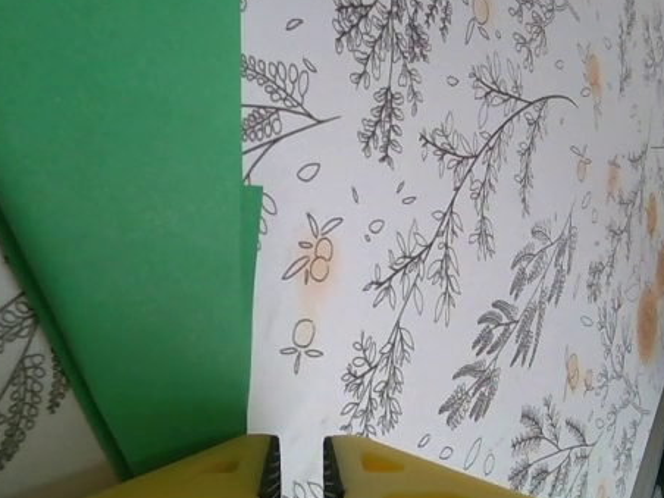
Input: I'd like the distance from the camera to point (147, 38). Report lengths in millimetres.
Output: Looks like 74 mm.
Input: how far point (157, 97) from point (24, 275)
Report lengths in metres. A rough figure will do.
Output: Just about 0.03 m.
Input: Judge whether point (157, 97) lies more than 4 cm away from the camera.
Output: Yes.
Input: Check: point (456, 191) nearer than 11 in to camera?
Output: Yes.
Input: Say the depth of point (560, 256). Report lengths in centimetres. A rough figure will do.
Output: Around 21 cm.
